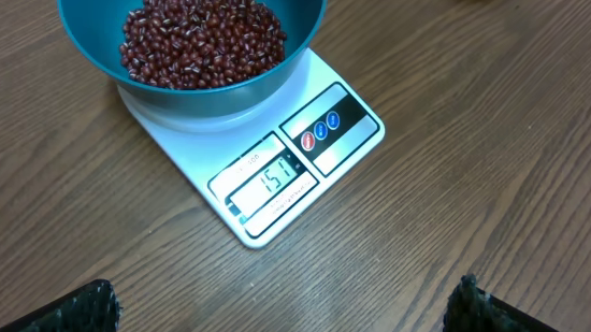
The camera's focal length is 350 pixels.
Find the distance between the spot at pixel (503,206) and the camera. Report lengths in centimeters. 29 cm
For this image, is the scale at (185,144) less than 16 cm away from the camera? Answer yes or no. No
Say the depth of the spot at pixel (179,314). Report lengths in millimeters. 242 mm
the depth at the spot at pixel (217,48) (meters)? 0.26 m
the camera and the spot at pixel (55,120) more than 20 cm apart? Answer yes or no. Yes
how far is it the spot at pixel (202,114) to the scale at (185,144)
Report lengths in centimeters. 4 cm
